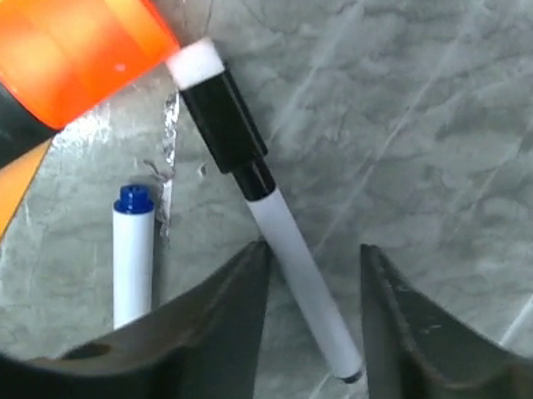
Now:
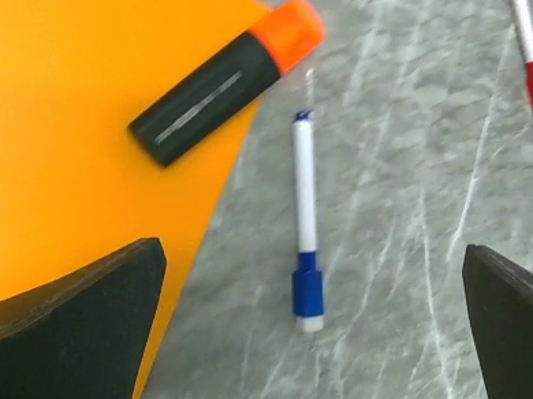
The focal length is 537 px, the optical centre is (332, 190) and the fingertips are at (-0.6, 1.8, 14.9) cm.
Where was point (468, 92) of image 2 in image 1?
out of view
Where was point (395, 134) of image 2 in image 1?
[369, 224]
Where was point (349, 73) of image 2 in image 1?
[276, 103]
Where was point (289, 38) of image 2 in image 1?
[62, 52]
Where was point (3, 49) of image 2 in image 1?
out of view
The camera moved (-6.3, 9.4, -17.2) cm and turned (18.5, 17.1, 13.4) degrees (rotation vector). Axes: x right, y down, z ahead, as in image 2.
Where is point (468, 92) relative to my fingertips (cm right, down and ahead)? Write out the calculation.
In image 1: out of view, so can't triangulate
Depth ≈ 34.6 cm
Right of the camera = (x - centre x) * depth / focal length = (468 - 332) * 34.6 / 537 = 8.8 cm
Down from the camera = (y - centre y) * depth / focal length = (92 - 190) * 34.6 / 537 = -6.3 cm
Offset = (right, down, depth) - fingertips = (8.8, -6.3, 34.6) - (-0.6, 1.8, 14.9) = (9.4, -8.1, 19.7) cm
Between the fingers? no
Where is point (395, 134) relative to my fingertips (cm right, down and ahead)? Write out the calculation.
In image 1: (369, 224)
Lens distortion: small
With the camera's turn undone = (369, 224) rotated by (-18.5, -17.1, -13.4) degrees = (233, 420)
Shift in y = 420 - 134 = 286 px
Pixels from centre = 420 - 190 = 230 px
Depth = (focal length * move down - pixels from centre * move ahead) / shift = (537 * 9.4 - 230 * (-17.2)) / 286 = (5047.8 - (-3956)) / 286 = 9003.8 / 286 = 31.5 cm
Right of the camera = (x - centre x) * depth / focal length = (395 - 332) * 31.5 / 537 = 3.7 cm
Down from the camera = (y - centre y) * depth / focal length = (134 - 190) * 31.5 / 537 = -3.3 cm
Offset = (right, down, depth) - fingertips = (3.7, -3.3, 31.5) - (-0.6, 1.8, 14.9) = (4.3, -5.1, 16.6) cm
Between the fingers? no
